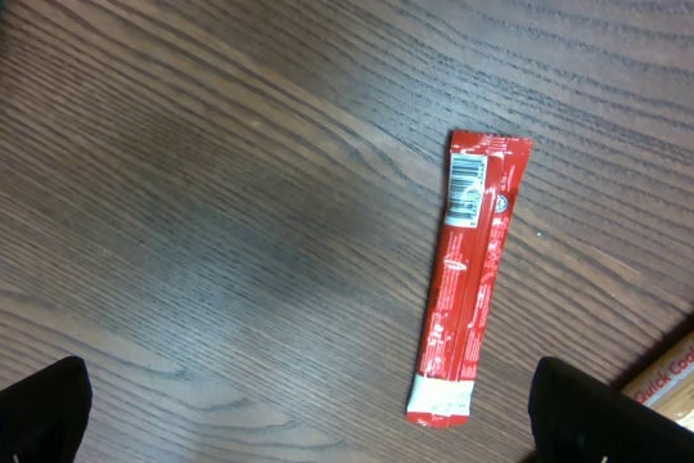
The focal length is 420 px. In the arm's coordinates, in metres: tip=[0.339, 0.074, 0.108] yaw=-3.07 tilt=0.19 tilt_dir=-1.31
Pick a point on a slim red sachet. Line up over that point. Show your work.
Slim red sachet: at (489, 156)
Spot straight below the gripper: (311, 237)
Gap right in the picture: about 0.080 m
Gap up in the picture: about 0.041 m
Picture right, in the arm's axes = (cos(yaw), sin(yaw)) = (cos(-3.07), sin(-3.07)) = (-0.997, -0.072)
Picture up, in the arm's axes = (-sin(yaw), cos(yaw)) = (0.072, -0.997)
Move = gap right * picture right + gap up * picture up = 0.080 * (-0.997, -0.072) + 0.041 * (0.072, -0.997) = (-0.077, -0.047) m
New position = tip + move = (0.339, 0.074) + (-0.077, -0.047) = (0.262, 0.027) m
Length of the move = sqrt((-0.077)^2 + (-0.047)^2) = 0.090 m
Already lined up (within 0.02 m)? 0.090 >= 0.02, so no
